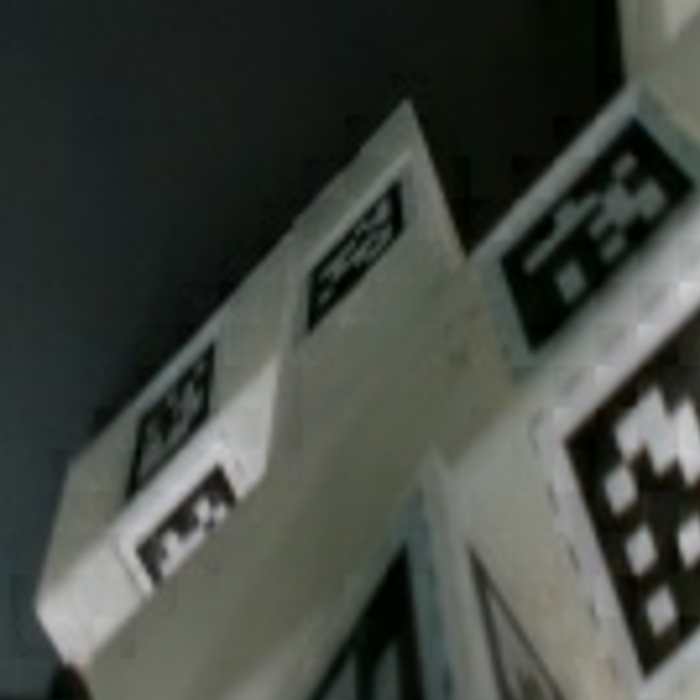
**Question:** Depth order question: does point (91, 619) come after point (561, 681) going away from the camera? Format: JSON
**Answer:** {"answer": true}

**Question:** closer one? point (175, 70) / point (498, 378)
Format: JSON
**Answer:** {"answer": "point (498, 378)"}

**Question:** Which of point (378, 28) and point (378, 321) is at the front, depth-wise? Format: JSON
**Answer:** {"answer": "point (378, 321)"}

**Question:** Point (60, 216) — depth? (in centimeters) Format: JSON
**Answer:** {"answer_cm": 18.2}

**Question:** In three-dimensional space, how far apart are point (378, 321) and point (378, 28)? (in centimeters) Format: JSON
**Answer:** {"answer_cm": 5.9}

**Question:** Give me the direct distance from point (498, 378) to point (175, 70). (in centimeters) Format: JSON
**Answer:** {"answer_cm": 10.7}

